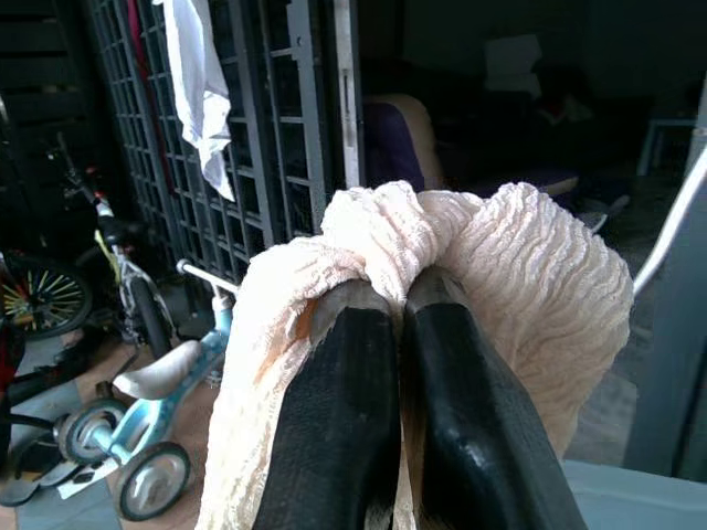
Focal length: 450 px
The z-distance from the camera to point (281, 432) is 6.2 cm.
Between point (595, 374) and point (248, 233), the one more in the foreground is point (595, 374).
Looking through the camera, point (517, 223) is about 10.7 cm away.
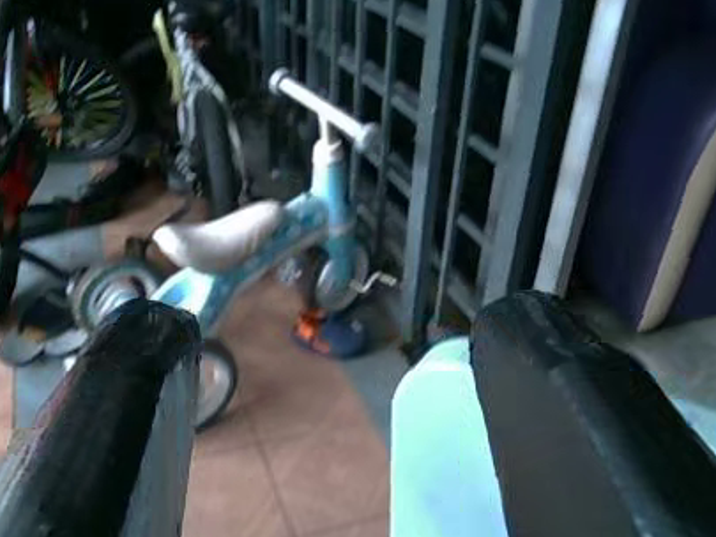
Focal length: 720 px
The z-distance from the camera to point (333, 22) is 147.1 cm.
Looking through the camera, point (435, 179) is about 119.6 cm away.
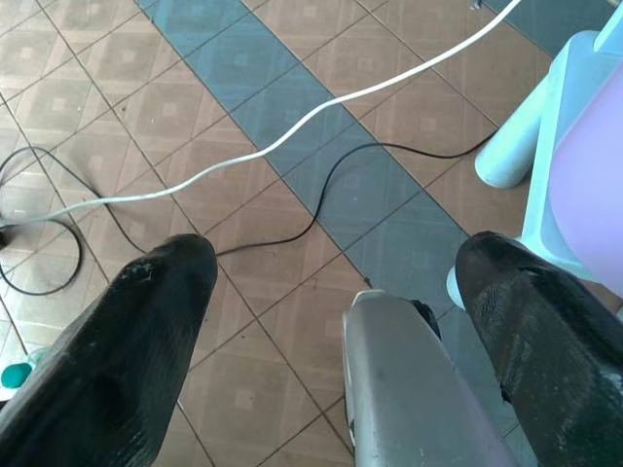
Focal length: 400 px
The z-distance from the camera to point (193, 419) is 68.7 cm.
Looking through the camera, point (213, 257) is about 10.2 cm away.
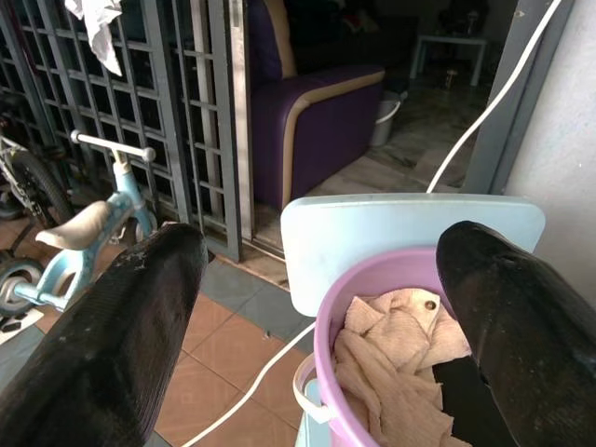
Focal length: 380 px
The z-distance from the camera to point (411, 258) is 51.7 cm.
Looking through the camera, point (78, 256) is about 110.9 cm away.
